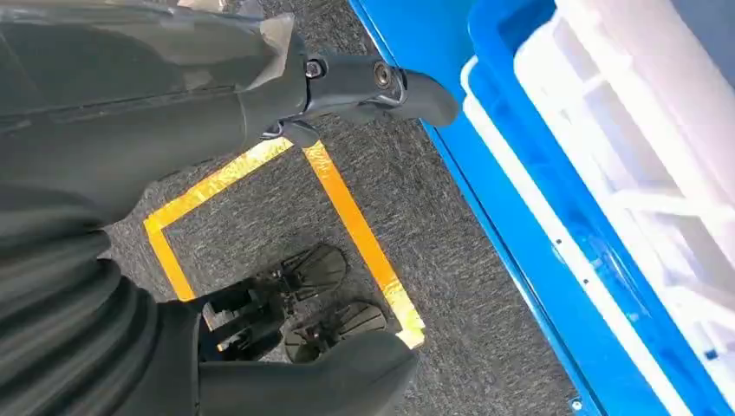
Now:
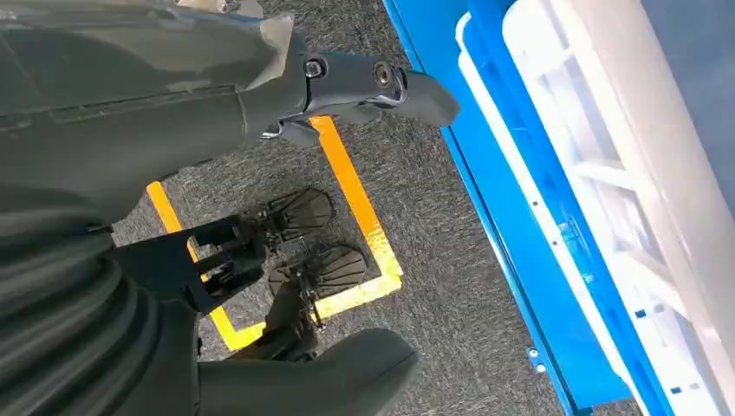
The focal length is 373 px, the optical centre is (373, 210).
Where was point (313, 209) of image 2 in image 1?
[327, 265]
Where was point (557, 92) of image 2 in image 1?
[579, 125]
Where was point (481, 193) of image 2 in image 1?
[501, 235]
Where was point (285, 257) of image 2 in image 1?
[301, 318]
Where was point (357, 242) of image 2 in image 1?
[374, 296]
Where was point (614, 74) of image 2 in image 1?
[664, 93]
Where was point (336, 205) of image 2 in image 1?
[350, 260]
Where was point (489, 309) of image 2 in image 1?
[520, 358]
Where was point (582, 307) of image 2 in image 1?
[626, 349]
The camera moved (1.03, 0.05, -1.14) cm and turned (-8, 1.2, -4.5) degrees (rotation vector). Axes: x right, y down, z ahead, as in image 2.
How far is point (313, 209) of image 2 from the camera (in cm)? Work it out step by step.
Match in image 1: (327, 265)
Lens distortion: small
With the camera's turn undone = (327, 265) rotated by (8, -1.2, 4.5) degrees = (317, 209)
Shift in x = 317 - 313 = 4 px, too small to triangulate
Depth ~ 74.5 cm
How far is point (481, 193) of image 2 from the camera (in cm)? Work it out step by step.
Match in image 1: (501, 235)
Lens distortion: small
With the camera's turn undone = (501, 235) rotated by (8, -1.2, 4.5) degrees = (492, 192)
Shift in x = 492 - 481 = 11 px
Pixels from centre = 492 - 373 = 119 px
Depth = (focal length * move right - pixels from centre * move ahead) / shift = (373 * 1.03 - 119 * (-1.14)) / 11 = (384.19 - (-135.66)) / 11 = 519.85 / 11 = 47.3 cm
